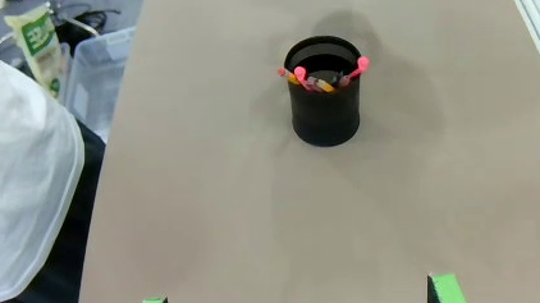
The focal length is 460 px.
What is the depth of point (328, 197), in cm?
50.8
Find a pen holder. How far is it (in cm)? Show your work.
Pixel: (325, 116)
Edges: (322, 36), (322, 146)
Size in the image = 146 − 36 = 110 px
Actual size ≈ 12.5 cm
Depth = focal length × actual size ÷ size in the image = 460 × 12.5 ÷ 110 = 52.3 cm
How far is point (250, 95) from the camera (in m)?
0.589
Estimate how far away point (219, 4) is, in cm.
68.9
